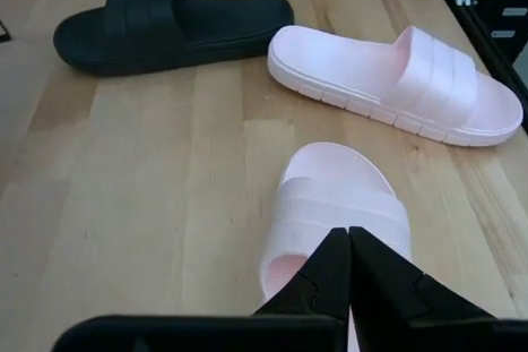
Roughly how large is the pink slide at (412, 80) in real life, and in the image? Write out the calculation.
Actual size ≈ 24.5 cm
Edge pixels: (278, 33), (522, 118)
Size in pixels = sqrt((522 - 278)^2 + (118 - 33)^2) = 258 px
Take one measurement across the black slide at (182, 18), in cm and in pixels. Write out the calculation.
Actual size ≈ 23.7 cm
Edge pixels: (53, 38), (289, 3)
Size in pixels = sqrt((289 - 53)^2 + (38 - 3)^2) = 239 px
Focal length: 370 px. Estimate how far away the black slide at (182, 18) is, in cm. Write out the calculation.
Distance = focal length * actual size / size in pixels = 370 * 23.7 / 239 = 36.7 cm
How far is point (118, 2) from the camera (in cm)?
34.2
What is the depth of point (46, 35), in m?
0.393
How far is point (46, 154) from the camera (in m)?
0.306
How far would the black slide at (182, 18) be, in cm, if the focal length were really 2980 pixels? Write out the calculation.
Distance = focal length * actual size / size in pixels = 2980 * 23.7 / 239 = 295.5 cm
